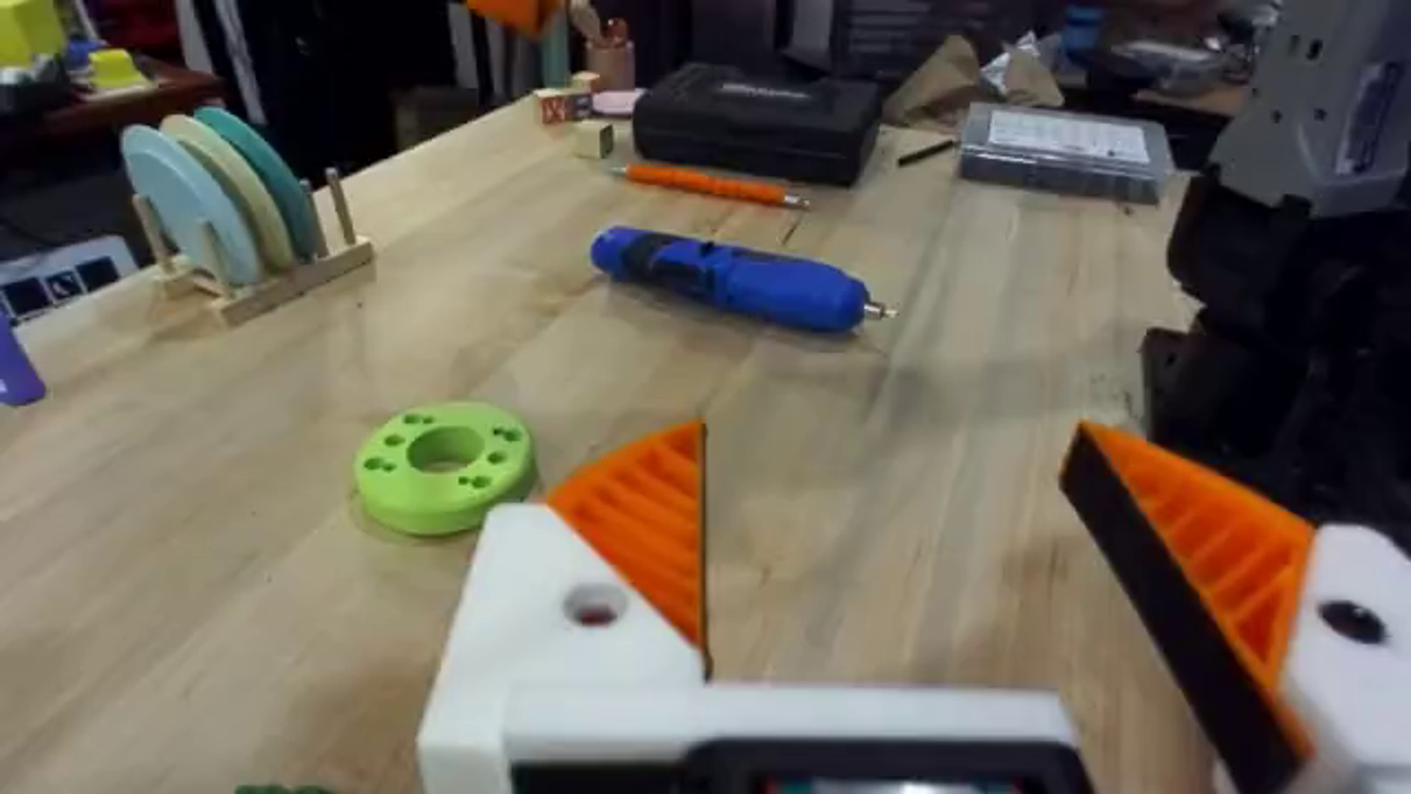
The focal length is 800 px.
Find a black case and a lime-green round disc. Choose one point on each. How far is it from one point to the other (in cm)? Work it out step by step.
Black case: pixel (772, 129), depth ≈ 76.3 cm
Lime-green round disc: pixel (444, 464), depth ≈ 43.2 cm
Gap in the image plane ≈ 35.9 cm
Depth gap = 76.3 − 43.2 = 33.1 cm
Distance = √(gap in the image plane² + depth gap²) = √(35.9² + 33.1²) = 48.8 cm
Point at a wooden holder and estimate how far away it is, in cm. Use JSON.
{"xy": [237, 305], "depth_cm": 54.2}
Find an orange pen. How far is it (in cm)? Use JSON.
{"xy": [669, 177], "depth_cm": 75.8}
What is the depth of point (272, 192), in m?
0.539
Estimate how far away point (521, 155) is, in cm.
83.1
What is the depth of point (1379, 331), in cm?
34.6
